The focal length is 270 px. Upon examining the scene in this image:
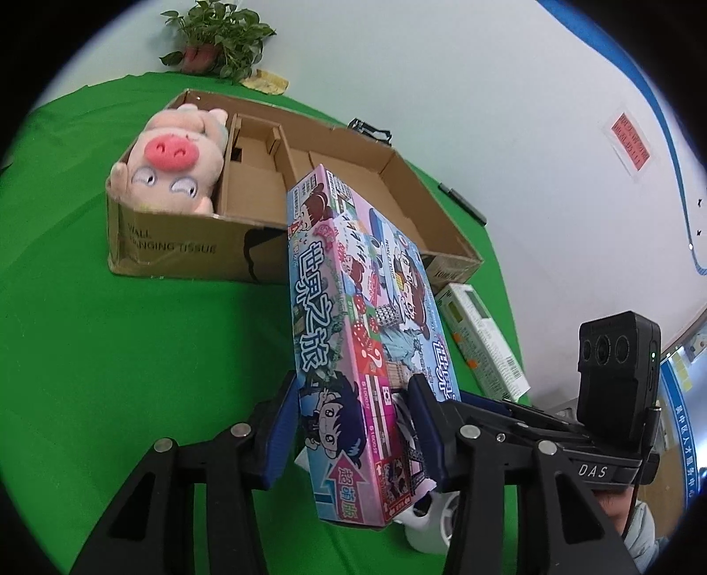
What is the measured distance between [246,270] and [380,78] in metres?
0.972

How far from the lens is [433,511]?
0.470 feet

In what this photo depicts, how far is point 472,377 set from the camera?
0.324 m

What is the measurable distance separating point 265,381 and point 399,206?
44.3 centimetres

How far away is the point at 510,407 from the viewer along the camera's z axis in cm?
17.6

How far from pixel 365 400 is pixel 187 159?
0.205 metres

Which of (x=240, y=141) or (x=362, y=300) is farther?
(x=240, y=141)

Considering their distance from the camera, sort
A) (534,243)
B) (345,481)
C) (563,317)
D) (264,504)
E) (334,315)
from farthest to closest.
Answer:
(563,317)
(534,243)
(264,504)
(334,315)
(345,481)

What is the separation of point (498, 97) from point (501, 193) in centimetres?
38.8

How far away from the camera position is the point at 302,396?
0.107 meters

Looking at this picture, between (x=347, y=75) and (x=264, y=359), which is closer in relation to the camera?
(x=264, y=359)

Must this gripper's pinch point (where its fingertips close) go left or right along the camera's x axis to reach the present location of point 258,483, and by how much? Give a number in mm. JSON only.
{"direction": "left", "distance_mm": 28}

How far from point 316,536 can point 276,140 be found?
448 mm

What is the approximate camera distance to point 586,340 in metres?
0.164

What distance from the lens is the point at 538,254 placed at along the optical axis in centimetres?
98.6

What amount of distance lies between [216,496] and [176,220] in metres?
0.177

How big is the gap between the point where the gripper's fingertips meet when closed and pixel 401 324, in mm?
40

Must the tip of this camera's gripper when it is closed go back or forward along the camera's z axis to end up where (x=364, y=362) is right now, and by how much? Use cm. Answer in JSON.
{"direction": "back", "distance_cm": 2.5}

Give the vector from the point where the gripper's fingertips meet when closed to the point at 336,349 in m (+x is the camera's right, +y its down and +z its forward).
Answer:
(-0.006, -0.017, -0.025)

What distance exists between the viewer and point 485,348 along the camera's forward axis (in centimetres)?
31.6

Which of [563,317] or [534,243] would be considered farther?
[563,317]

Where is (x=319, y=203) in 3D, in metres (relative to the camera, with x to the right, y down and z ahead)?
(-0.019, -0.056, 0.142)

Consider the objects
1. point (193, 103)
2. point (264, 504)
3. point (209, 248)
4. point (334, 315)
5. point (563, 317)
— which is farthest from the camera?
point (563, 317)

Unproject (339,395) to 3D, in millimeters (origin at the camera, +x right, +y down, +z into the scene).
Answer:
(-6, 34, 99)

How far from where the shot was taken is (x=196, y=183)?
0.177 meters

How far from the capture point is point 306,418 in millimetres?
102

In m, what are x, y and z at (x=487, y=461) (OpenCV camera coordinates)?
(0.039, 0.046, 0.063)
